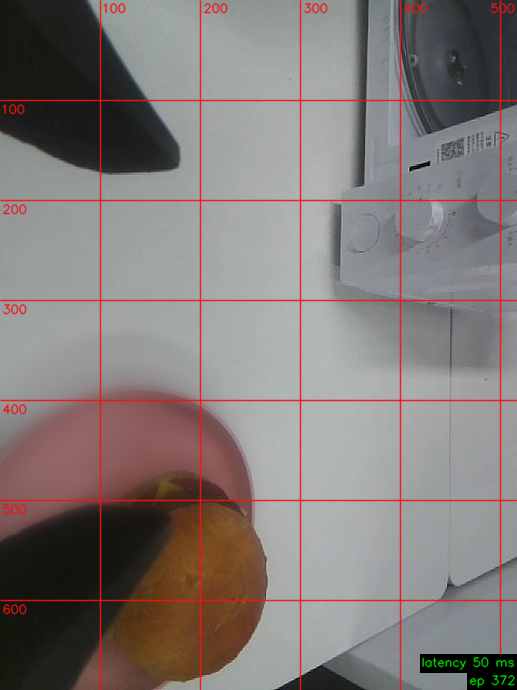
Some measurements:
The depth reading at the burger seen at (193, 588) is 0.295 metres.
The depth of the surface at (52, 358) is 0.339 metres.
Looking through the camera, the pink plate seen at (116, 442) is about 0.359 metres away.
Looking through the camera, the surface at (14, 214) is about 0.326 metres away.
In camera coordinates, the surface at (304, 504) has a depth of 0.495 metres.
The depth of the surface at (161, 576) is 0.291 metres.
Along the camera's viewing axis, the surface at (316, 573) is 0.504 metres out.
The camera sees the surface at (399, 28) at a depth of 0.532 metres.
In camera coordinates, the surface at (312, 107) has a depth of 0.516 metres.
